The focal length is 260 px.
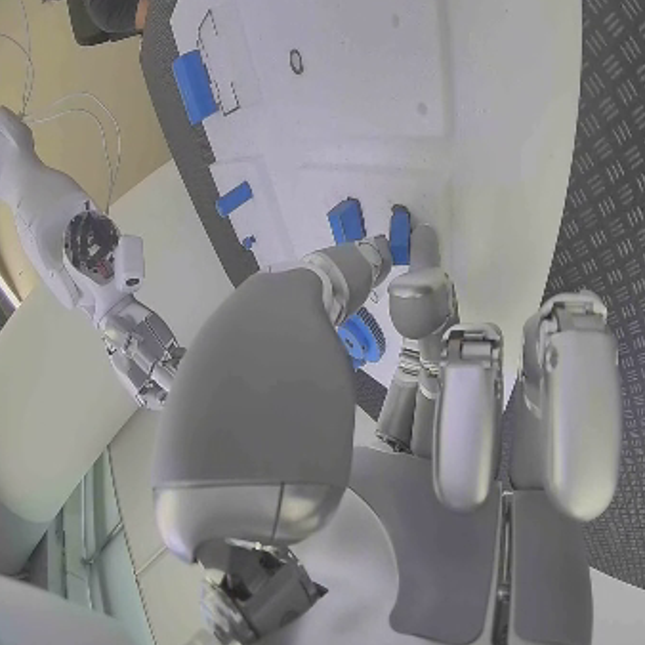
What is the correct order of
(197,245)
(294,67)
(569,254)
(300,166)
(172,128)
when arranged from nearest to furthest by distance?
(569,254)
(294,67)
(300,166)
(172,128)
(197,245)

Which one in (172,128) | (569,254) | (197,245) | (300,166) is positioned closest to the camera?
(569,254)

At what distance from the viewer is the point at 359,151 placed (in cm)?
12.2

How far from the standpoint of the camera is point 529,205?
74 mm

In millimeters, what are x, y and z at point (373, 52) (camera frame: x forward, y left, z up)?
(83, -18, 90)

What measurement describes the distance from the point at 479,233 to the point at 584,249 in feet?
0.156

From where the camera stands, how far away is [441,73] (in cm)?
6.9

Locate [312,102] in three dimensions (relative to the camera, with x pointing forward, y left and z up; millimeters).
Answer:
(125, 9, 99)

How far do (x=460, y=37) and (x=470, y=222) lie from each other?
0.063 metres

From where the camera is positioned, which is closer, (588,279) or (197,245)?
(588,279)

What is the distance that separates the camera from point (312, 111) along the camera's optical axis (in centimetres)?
13.0

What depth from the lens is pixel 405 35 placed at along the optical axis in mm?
69

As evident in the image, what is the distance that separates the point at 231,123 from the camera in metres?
0.216

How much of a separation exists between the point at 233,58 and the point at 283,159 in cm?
7.3

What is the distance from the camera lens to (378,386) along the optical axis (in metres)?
0.305

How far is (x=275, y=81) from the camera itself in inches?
5.47

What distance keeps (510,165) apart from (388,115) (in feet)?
0.179

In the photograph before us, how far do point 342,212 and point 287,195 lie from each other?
8.5 centimetres

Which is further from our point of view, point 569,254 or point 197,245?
point 197,245

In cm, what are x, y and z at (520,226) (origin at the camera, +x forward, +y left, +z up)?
(8.1, -7.9, 3.1)

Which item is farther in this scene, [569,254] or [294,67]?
[294,67]

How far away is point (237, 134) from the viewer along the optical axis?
0.712 feet

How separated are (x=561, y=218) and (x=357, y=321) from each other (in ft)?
0.546
